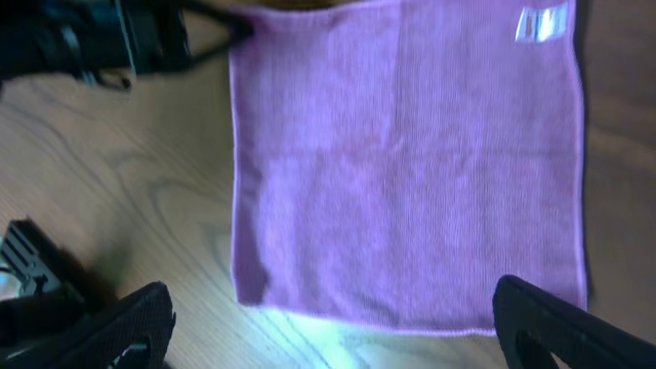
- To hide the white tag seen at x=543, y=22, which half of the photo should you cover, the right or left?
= right
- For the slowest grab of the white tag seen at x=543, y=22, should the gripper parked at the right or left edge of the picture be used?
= left
